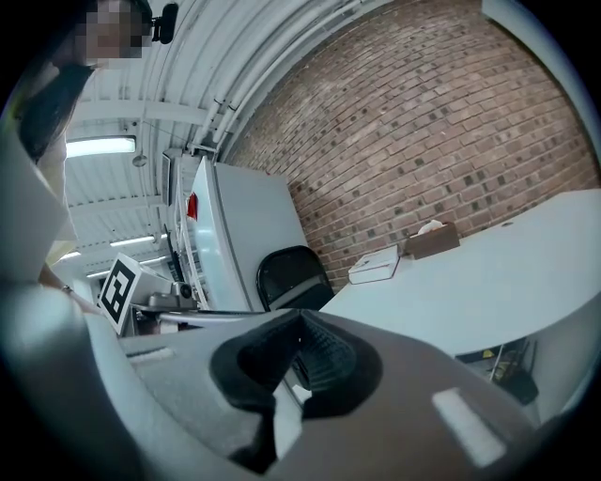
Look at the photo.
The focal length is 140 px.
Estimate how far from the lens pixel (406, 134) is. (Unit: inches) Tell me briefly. Pixel (406, 134) is at a depth of 20.6 in.
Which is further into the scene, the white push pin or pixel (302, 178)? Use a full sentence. The camera can't see the white push pin from here.
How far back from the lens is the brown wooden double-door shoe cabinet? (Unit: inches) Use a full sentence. I can't tell, because I don't see any brown wooden double-door shoe cabinet.
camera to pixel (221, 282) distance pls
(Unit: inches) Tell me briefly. The scene depth at pixel (221, 282) is 23.6 in.
